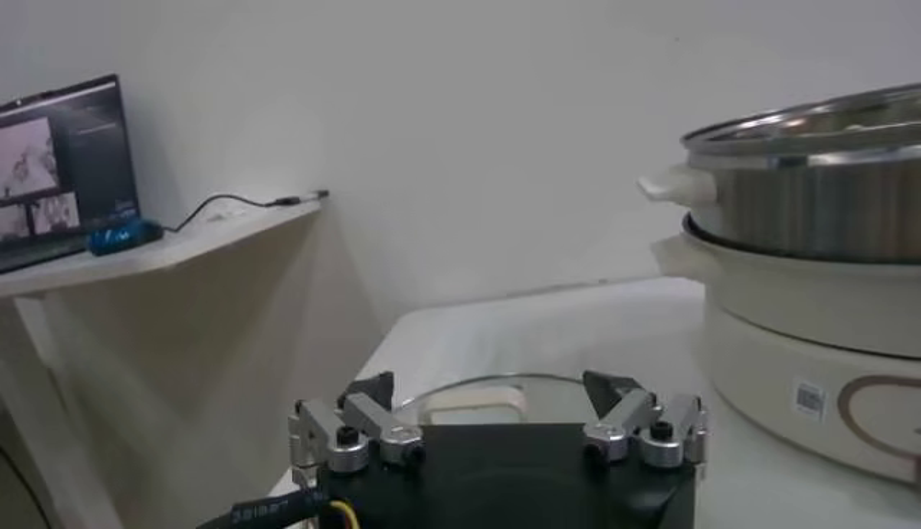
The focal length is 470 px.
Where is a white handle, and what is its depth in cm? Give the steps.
Pixel: (682, 186)
Opposite edges: (638, 185), (715, 185)
Apparent span = 715 - 638 = 77 px
Physical span ≈ 5.6 cm
Depth = focal length * physical span / apparent span = 470 * 5.6 / 77 = 34.2 cm
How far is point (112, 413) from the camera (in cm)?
97.0
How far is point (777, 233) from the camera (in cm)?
29.1
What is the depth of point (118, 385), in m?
0.946
